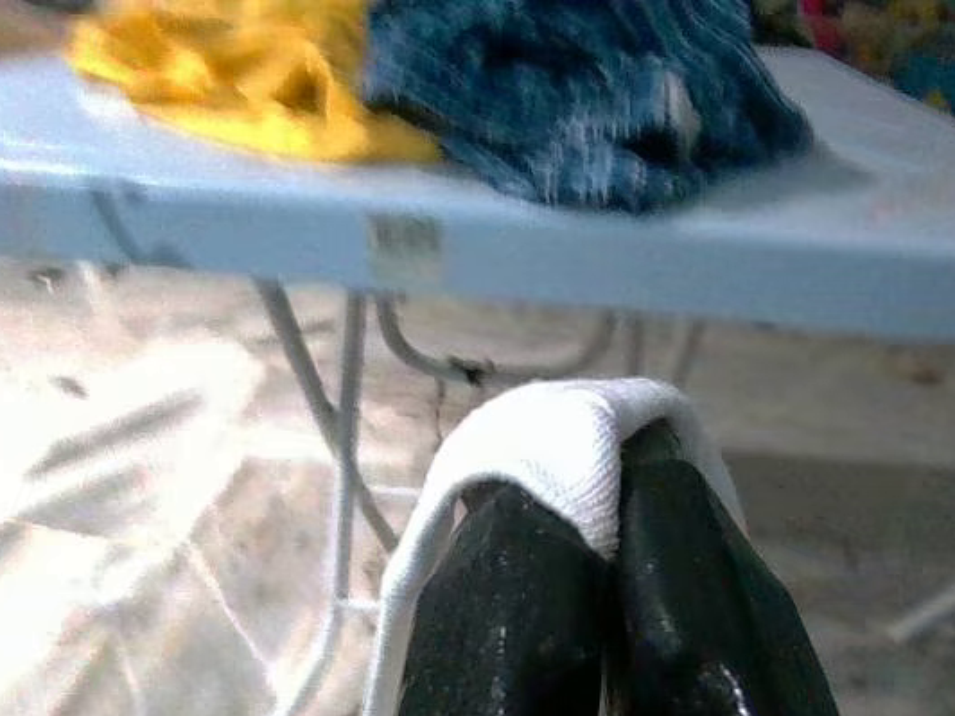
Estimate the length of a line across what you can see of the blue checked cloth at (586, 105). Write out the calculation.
True span ≈ 23.7 cm
Edges: (370, 105), (792, 105)
Apparent span = 792 − 370 = 422 px
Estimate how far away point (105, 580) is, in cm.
113.1
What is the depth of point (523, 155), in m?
0.35
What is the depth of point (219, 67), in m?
0.43
